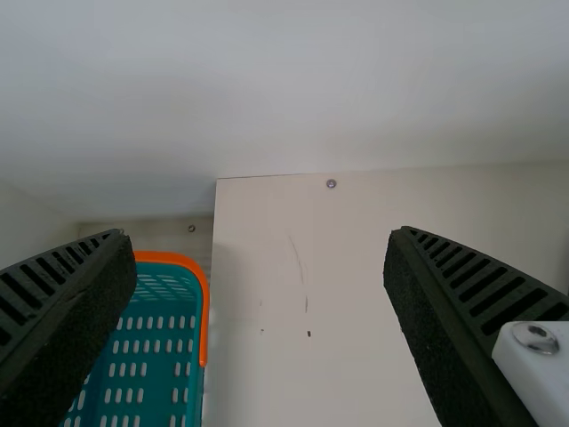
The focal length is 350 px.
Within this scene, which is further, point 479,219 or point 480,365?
point 479,219

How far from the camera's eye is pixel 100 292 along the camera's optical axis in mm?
92

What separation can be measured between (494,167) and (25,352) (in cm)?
57.8

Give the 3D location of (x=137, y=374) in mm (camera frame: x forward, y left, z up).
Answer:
(484, 207, -235)

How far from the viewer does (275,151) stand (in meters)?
0.481

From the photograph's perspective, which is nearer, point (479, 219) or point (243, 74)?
point (243, 74)

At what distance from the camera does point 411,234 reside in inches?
4.30

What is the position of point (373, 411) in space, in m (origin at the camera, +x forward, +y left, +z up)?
(0.393, -0.102, -0.233)

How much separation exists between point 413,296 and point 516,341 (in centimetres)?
3.2

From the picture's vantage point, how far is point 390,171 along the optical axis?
51.9 centimetres

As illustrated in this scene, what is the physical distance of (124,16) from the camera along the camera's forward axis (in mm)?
302

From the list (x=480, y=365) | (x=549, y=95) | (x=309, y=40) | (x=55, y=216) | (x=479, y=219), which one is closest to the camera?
(x=480, y=365)

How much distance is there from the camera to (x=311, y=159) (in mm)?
500

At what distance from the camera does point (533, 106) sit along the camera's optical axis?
407 mm

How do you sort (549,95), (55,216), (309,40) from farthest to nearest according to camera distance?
1. (55,216)
2. (549,95)
3. (309,40)

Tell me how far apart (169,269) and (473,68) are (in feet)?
1.404

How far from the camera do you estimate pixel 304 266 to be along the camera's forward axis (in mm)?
470

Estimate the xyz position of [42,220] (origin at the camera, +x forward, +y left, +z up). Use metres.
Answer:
(0.578, 0.408, -0.020)

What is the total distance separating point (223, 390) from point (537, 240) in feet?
1.472

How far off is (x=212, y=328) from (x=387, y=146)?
13.19 inches

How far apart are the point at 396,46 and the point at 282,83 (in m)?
0.121

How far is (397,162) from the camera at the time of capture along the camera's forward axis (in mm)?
507

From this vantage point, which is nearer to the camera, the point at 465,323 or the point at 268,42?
the point at 465,323
